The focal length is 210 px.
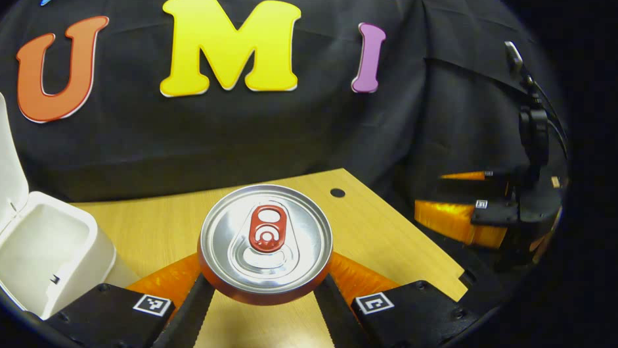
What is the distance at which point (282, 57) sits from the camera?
483 mm

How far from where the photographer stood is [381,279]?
0.101m

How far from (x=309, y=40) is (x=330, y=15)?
14.8 cm

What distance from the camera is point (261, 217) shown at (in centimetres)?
10.4

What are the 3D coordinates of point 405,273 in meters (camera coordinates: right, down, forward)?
(0.240, 0.264, 0.407)

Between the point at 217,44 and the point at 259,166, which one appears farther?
the point at 259,166

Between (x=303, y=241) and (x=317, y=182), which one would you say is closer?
(x=303, y=241)

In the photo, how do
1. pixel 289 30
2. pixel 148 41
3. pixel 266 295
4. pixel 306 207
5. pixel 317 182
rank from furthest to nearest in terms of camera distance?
pixel 317 182 > pixel 289 30 > pixel 148 41 > pixel 306 207 > pixel 266 295

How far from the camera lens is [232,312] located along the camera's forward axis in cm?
28.2

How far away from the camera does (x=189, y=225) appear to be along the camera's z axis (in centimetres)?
43.4

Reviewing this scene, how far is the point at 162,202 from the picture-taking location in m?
0.466

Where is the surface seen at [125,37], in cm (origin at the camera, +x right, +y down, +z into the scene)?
(-40.1, -36.0, 23.5)

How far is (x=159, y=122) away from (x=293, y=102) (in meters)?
0.371

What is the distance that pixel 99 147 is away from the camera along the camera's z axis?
1.008 feet

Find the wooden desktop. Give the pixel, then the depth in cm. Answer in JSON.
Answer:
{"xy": [374, 238], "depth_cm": 49.9}

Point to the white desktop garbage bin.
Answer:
[46, 259]

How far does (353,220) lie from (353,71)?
513 millimetres

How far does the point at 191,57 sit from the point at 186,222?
0.460 metres

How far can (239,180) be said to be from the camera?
59.4cm

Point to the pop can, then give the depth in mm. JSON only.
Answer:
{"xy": [266, 243], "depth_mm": 96}
